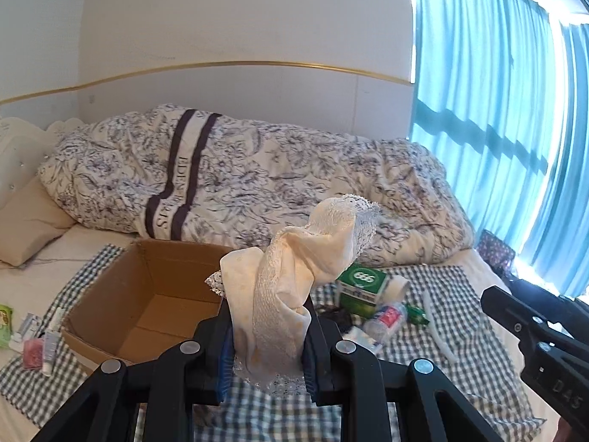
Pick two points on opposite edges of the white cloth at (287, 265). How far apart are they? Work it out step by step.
Real span ~ 7.4 cm
Edges: (238, 362), (320, 202)
Span in pixels = sqrt((320 - 238)**2 + (362 - 202)**2) = 180 px
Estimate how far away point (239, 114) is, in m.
1.276
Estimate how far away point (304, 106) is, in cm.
123.2
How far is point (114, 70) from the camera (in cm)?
119.1
